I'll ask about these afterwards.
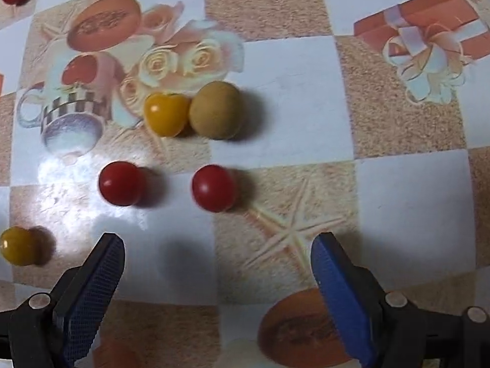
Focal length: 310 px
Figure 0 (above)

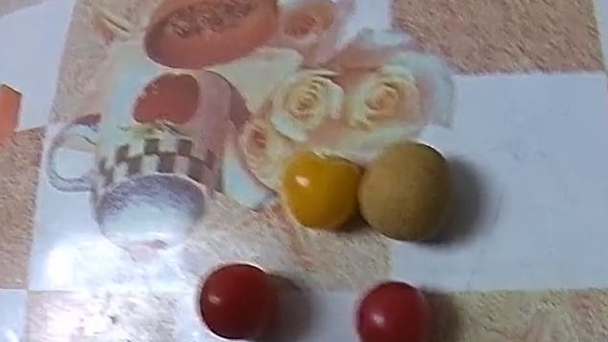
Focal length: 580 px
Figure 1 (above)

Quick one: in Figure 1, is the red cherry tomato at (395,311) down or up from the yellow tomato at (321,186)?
down

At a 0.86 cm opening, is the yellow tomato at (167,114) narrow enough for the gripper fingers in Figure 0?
nope

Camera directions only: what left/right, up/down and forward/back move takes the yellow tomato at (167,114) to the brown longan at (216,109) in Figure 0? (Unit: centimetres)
2.1 cm to the right; 0.1 cm up; 0.8 cm back

